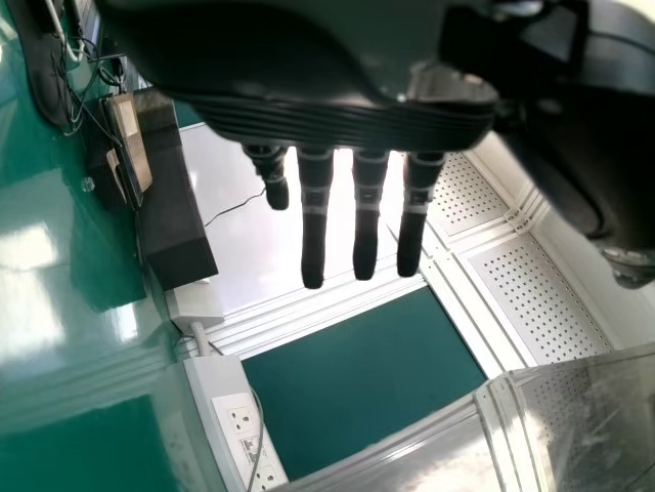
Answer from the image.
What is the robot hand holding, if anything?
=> Nothing; it is empty.
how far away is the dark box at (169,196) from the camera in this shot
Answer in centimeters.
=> It's 61.8 centimeters away.
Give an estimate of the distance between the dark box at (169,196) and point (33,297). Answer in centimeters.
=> Around 43.0 centimeters.
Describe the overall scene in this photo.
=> A black robotic hand with its fingers extended hangs over a workspace with a glossy green surface and white framed panels. Dark boxy items and tangled cables sit on the left, and a white strip with electrical sockets is near the bottom. Perforated light-coloured panels are visible on the right.
